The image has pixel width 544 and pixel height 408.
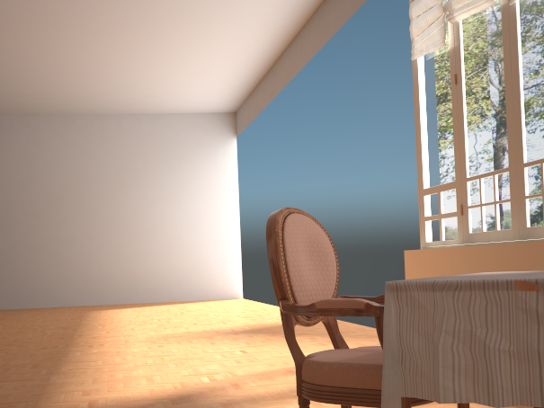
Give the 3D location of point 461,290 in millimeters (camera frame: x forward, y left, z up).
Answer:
(2018, -473, -218)

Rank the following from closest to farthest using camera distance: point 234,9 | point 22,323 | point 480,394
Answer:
point 480,394 < point 234,9 < point 22,323

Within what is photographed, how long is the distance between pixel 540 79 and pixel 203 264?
12.3 meters

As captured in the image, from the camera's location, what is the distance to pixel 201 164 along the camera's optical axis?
55.7ft

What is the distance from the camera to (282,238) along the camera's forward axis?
268 cm

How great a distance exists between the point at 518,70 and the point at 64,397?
3517 mm

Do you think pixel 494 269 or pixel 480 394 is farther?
pixel 494 269

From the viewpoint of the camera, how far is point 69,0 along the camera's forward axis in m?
9.62

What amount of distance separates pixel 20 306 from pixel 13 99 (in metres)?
4.26

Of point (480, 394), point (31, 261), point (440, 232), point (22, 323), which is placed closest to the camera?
point (480, 394)

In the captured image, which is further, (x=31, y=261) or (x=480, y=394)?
(x=31, y=261)

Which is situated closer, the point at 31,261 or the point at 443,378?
the point at 443,378

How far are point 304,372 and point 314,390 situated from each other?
0.09 metres

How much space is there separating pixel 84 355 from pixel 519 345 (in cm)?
543

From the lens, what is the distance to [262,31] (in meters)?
11.4

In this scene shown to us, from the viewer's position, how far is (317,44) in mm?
10518

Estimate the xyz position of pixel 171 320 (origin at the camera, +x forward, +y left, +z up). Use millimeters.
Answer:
(10896, 1392, -1609)

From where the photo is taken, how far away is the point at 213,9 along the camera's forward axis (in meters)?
10.3

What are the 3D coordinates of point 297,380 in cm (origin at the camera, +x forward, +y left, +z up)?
(255, -8, -57)

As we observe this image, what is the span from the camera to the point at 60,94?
14.7m

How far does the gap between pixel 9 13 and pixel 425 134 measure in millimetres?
5845

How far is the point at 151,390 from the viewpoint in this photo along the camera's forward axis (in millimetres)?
4716

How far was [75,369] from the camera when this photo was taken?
5818mm
